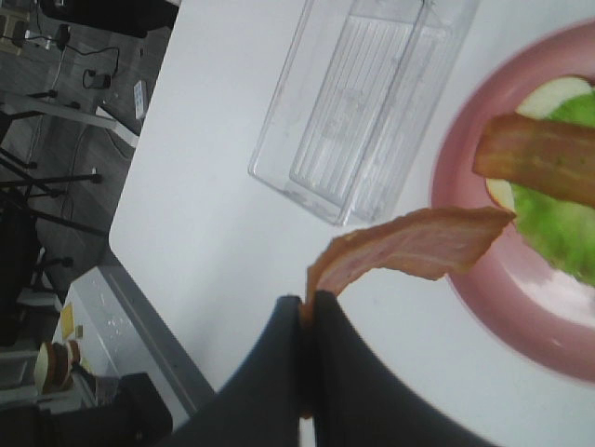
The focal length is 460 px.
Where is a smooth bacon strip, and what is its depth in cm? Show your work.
Position in the image: (544, 155)
Endpoints: (533, 188), (549, 120)
Size in the image = √((549 - 533)² + (188 - 120)²) = 70 px
Actual size ≈ 4.4 cm
Depth = focal length × actual size / size in the image = 460 × 4.4 / 70 = 28.9 cm
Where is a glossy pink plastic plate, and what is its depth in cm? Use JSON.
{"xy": [530, 303], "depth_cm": 30.6}
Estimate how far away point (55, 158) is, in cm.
348.6
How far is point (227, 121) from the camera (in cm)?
58.4
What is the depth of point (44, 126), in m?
3.726
